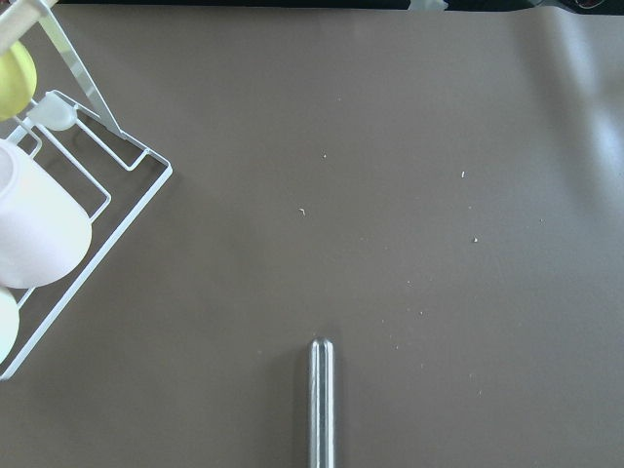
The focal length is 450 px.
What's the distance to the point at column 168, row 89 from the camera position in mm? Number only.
431

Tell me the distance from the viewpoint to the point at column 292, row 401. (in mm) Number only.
384

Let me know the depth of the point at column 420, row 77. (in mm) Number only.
479

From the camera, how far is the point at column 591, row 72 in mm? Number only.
516

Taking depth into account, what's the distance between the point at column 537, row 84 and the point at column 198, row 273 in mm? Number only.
416

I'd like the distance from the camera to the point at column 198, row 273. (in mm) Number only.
397

